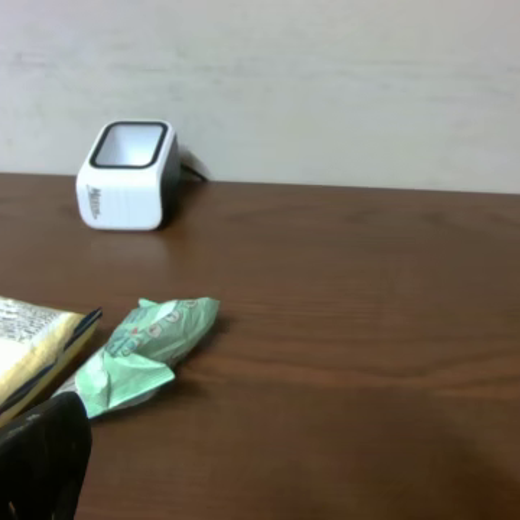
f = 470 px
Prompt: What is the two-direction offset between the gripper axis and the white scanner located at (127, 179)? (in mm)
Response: Left 191mm and down 51mm

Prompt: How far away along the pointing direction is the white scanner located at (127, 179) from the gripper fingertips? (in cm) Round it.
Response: 38cm

